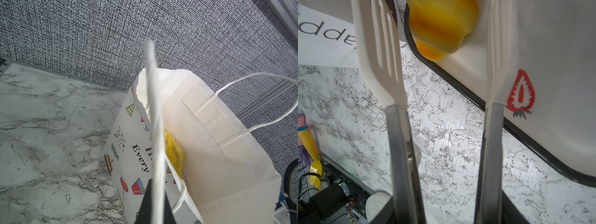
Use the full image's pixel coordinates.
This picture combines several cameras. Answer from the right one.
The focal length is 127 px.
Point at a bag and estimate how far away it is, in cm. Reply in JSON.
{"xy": [314, 45], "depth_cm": 12.6}
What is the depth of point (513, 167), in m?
0.150
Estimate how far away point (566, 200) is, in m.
0.133
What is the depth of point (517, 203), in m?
0.156
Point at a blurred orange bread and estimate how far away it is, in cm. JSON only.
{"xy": [441, 25], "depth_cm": 11.2}
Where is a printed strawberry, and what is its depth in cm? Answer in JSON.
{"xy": [520, 92], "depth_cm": 12.9}
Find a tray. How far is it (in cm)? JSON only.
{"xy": [569, 59], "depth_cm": 10.9}
